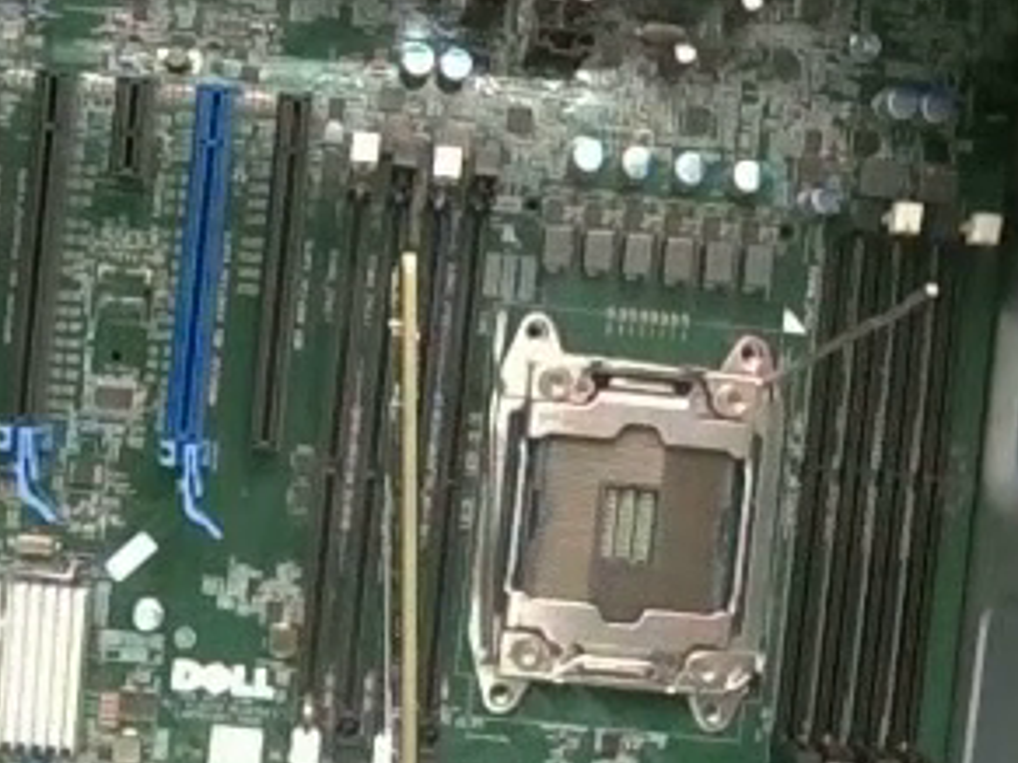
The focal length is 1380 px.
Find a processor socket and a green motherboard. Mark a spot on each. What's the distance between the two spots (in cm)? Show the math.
Processor socket: pixel (627, 533), depth ≈ 35.7 cm
Green motherboard: pixel (176, 141), depth ≈ 35.5 cm
Difference across the image ≈ 15.4 cm
Depth difference = 35.7 - 35.5 = 0.2 cm
Straight-line distance = √(difference across the image² + depth difference²) = √(15.4² + 0.2²) = 15.4 cm
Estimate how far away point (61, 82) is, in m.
0.349
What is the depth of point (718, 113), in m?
0.358
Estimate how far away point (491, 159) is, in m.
0.338
